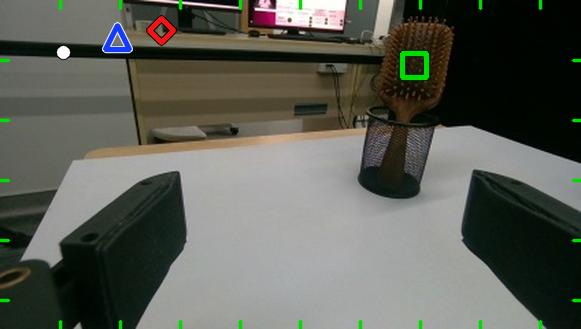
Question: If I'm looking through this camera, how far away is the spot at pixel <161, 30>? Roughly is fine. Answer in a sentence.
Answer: Measured from the camera, the spot at pixel <161, 30> is 126 centimeters away.

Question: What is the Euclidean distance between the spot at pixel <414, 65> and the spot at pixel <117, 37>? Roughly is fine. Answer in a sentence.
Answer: distance from the spot at pixel <414, 65> to the spot at pixel <117, 37> is roughly 121 centimeters

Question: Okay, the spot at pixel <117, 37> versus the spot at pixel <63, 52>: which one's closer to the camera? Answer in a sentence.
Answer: Weighing the spot at pixel <117, 37> against the spot at pixel <63, 52> for camera distance, the nearer is the spot at pixel <63, 52>.

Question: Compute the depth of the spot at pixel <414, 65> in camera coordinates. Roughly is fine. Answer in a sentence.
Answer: Looking through the camera, the spot at pixel <414, 65> is about 37 centimeters away.

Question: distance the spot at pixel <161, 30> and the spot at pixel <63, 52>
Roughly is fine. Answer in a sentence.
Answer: Measured point to point, the spot at pixel <161, 30> and the spot at pixel <63, 52> are 46 centimeters apart.

